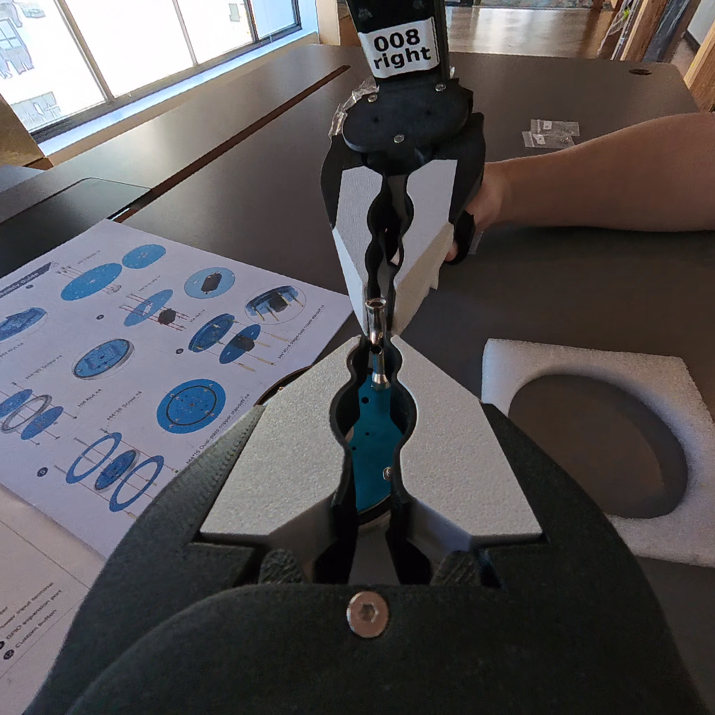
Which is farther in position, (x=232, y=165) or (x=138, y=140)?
(x=138, y=140)

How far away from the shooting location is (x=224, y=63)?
13.968 ft

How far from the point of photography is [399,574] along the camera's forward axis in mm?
153

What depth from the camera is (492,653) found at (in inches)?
1.72

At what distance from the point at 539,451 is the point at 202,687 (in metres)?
0.073

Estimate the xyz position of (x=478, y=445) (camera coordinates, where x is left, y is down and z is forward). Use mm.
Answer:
(-29, 21, 80)

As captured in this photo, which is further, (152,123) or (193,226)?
(152,123)

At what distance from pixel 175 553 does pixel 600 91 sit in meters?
0.805

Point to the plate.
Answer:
[375,440]

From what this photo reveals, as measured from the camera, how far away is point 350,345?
12.3cm

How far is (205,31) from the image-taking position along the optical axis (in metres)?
4.033

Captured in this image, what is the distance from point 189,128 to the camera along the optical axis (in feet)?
1.744

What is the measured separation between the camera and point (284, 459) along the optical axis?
8.0 cm

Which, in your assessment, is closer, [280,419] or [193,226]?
[280,419]

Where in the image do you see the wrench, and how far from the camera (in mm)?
(375, 314), 157 mm

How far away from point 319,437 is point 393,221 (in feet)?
0.567

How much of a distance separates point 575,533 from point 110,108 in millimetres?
4500

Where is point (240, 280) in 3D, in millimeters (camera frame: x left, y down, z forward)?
(94, -62, 297)

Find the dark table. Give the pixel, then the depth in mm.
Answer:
[255, 187], 404 mm

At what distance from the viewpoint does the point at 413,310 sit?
174mm
